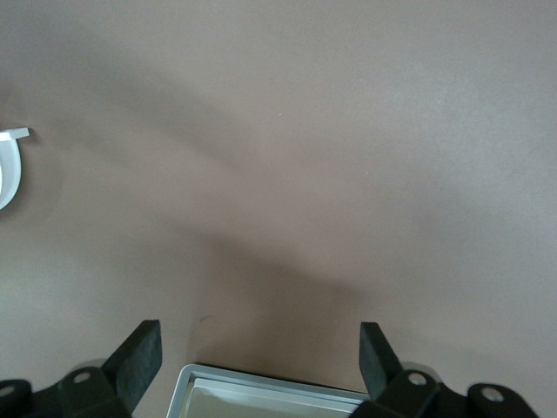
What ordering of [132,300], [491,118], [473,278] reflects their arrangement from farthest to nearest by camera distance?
1. [132,300]
2. [473,278]
3. [491,118]

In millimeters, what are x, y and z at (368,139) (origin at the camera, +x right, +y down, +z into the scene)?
(80, -67, 309)

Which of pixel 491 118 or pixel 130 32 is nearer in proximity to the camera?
pixel 130 32

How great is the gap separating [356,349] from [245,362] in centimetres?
14.4

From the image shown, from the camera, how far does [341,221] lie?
34.6 cm

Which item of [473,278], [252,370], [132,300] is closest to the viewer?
[473,278]

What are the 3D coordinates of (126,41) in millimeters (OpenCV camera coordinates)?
(-129, -143, 279)

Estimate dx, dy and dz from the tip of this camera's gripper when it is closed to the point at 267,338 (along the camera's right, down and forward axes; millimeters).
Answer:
(-7, 95, 256)

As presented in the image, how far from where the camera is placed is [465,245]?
0.355 m

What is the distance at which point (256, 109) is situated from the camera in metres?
0.300

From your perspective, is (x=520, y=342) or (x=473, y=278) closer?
(x=473, y=278)

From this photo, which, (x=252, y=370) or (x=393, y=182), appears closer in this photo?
(x=393, y=182)

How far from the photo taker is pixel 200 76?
289 millimetres

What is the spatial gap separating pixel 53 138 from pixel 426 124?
34.6cm

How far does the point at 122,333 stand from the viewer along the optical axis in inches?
16.66

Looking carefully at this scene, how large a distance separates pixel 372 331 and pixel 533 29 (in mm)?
285

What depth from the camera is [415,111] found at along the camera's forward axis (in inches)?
11.69

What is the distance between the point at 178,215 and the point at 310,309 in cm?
18.6

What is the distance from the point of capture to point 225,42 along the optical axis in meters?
0.277

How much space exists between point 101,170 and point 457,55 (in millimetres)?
338

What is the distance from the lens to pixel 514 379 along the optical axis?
44.1cm

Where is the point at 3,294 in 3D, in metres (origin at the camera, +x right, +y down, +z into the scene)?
(-0.331, 0.098, 0.400)

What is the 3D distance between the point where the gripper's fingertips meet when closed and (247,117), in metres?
0.204

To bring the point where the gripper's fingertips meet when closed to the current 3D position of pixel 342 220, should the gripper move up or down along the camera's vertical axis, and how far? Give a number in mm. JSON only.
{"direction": "up", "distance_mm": 54}

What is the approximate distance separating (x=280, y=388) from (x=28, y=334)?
331 millimetres

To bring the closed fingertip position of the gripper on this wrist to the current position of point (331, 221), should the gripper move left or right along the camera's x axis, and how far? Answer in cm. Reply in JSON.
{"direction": "right", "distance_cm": 6.1}

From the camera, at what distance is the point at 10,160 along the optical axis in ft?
1.033
